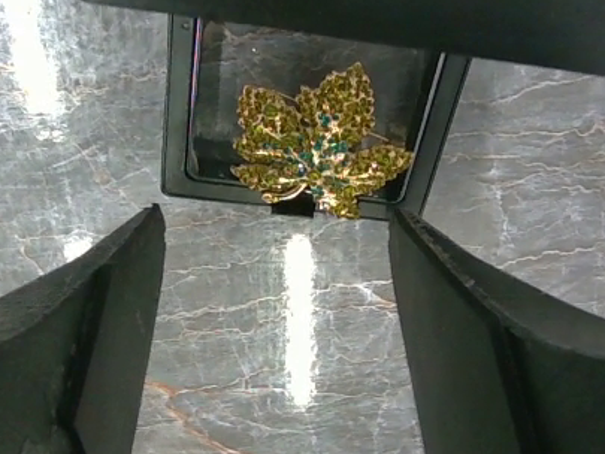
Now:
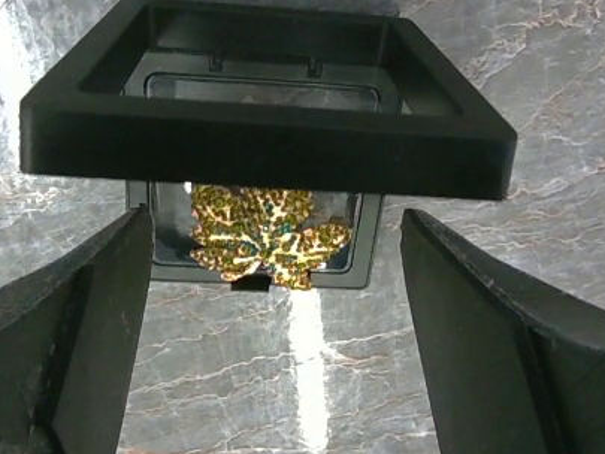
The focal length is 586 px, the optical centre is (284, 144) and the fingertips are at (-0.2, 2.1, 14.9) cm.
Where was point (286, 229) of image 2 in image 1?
[340, 147]
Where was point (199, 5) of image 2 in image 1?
out of view
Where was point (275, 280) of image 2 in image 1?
[320, 205]
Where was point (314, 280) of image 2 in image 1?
[362, 208]
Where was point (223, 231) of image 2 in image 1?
[271, 145]
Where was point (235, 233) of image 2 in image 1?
[283, 149]
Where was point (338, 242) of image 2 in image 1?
[395, 167]
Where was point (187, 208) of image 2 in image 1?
[233, 117]
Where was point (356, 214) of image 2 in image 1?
[418, 139]
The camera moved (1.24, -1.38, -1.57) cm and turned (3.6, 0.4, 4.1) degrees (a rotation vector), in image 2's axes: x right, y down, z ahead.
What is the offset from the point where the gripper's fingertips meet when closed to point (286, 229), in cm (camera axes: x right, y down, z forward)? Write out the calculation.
In image 1: (340, 147)
Lens distortion: small
Without the rotation = (340, 147) rotated by (-3.6, -0.4, -4.1) degrees = (337, 180)
Shift in x = 337 - 286 = 51 px
Pixels from centre = 337 - 284 = 53 px
Depth = (focal length * move right - pixels from centre * move ahead) / shift = (586 * 1.24 - 53 * (-1.57)) / 51 = (726.64 - (-83.21)) / 51 = 809.85 / 51 = 15.9 cm
Right of the camera = (x - centre x) * depth / focal length = (286 - 284) * 15.9 / 586 = 0.1 cm
Down from the camera = (y - centre y) * depth / focal length = (229 - 144) * 15.9 / 586 = 2.3 cm
From the fingertips = (right, down, depth) - fingertips = (0.1, 2.3, 15.9) - (-0.2, 2.1, 14.9) = (0.3, 0.2, 1.0) cm
Between the fingers? yes
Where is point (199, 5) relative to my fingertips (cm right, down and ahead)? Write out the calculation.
In image 1: out of view, so can't triangulate
Estimated depth ≈ 13.6 cm
Right of the camera = (x - centre x) * depth / focal length = (199 - 284) * 13.6 / 586 = -2.0 cm
Down from the camera = (y - centre y) * depth / focal length = (5 - 144) * 13.6 / 586 = -3.2 cm
From the fingertips = (right, down, depth) - fingertips = (-2.0, -3.2, 13.6) - (-0.2, 2.1, 14.9) = (-1.8, -5.3, -1.3) cm
Between the fingers? no
